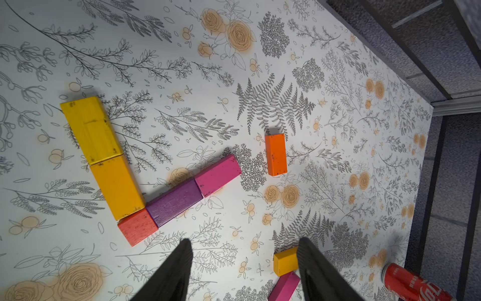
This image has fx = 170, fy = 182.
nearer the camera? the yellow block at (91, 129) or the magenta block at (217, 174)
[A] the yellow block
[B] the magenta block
A
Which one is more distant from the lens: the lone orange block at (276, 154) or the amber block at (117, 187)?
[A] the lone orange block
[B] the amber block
A
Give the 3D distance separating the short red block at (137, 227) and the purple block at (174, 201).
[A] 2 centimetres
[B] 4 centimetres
B
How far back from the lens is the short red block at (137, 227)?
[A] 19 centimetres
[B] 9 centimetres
A
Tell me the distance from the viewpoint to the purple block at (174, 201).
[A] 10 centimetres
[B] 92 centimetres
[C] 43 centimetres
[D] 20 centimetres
D
